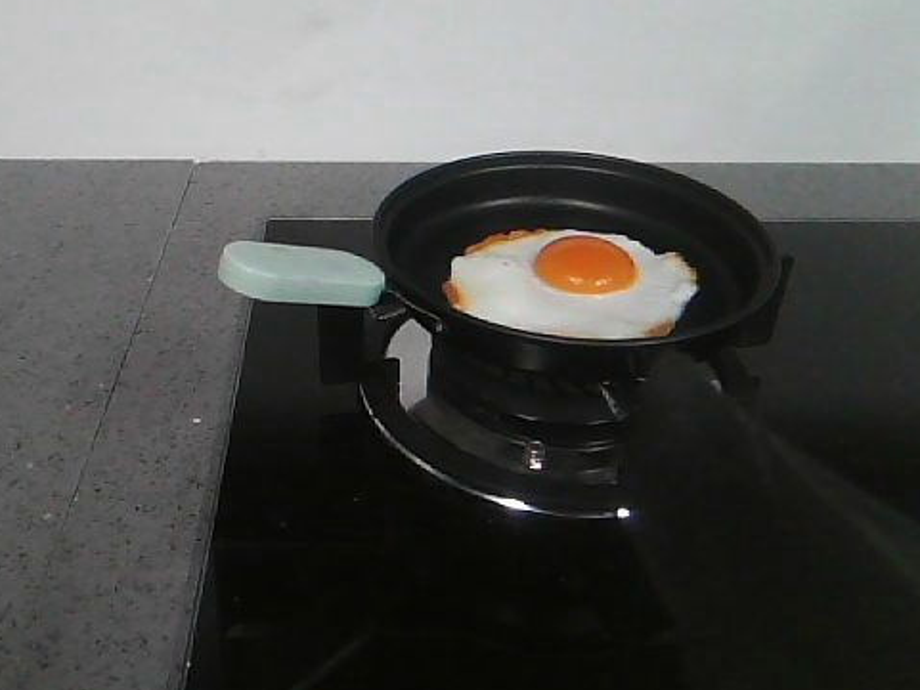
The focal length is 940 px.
[request] Which sits closer to the frame's left border: the pale green handle or the fried egg at (x=559, y=283)?
[reply] the pale green handle
[request] If I poke the left side of the fried egg at (x=559, y=283), as seen in the image, does it move closer to the pale green handle?
[reply] no
